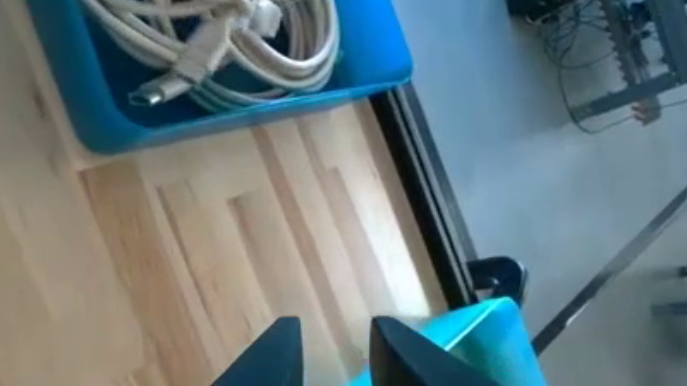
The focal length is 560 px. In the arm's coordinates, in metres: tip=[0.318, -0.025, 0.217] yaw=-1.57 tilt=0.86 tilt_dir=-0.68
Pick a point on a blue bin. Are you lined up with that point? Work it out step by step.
Blue bin: pixel (98, 76)
Where the gripper would land if it went straight down: (50, 373)
Gap right in the image ≈ -0.009 m (measured parallel to the ground, though from here the point appears right of the landing spot)
Gap up in the image ≈ 0.139 m
Image right, in the arm's axes = (cos(yaw), sin(yaw)) = (cos(-1.57), sin(-1.57)) = (0.001, -1.000)
Image up, in the arm's axes = (-sin(yaw), cos(yaw)) = (1.000, 0.001)
Move = gap right · image right + gap up · image up = -0.009 · (0.001, -1.000) + 0.139 · (1.000, 0.001) = (0.139, 0.009) m
New position = tip + move = (0.318, -0.025) + (0.139, 0.009) = (0.457, -0.016) m
Distance to move = √(0.139² + 0.009²) = 0.139 m
Lined up (within 0.02 m)? 0.139 ≥ 0.02, so no
